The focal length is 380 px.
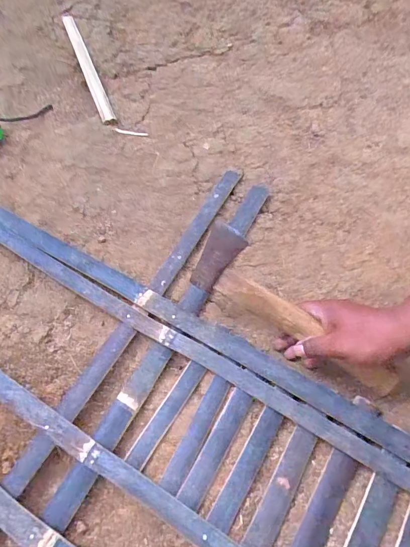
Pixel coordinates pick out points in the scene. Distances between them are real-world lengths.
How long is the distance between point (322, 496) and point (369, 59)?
0.824 m

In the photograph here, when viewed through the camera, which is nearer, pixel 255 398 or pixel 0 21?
pixel 255 398

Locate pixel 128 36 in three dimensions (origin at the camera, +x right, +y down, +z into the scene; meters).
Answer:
(-0.173, -0.538, 0.854)

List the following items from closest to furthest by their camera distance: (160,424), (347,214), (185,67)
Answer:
(160,424) < (347,214) < (185,67)

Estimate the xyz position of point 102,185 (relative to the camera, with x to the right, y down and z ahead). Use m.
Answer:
(-0.177, -0.152, 0.650)

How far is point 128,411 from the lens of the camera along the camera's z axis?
45.3cm

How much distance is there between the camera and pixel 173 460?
0.433 meters

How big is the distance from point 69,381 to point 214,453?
0.690 ft

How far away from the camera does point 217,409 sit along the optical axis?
1.480 feet

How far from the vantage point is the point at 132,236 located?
59.3 centimetres

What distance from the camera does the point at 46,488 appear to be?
17.29 inches

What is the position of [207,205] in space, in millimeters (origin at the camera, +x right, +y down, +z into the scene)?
(4, -108, 599)

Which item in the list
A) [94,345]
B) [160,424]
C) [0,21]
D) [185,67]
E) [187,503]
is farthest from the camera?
[0,21]

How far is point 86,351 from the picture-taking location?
0.511 m

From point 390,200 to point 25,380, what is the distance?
605mm

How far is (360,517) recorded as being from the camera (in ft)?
1.304

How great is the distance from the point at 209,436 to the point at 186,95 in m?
0.637

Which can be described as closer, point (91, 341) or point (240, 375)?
point (240, 375)

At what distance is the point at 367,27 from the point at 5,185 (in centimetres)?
84.0

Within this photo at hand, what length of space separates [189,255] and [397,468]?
1.203 feet

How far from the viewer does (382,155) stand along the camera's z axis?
0.656 metres

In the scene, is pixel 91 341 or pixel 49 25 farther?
pixel 49 25

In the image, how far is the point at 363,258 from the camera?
554mm
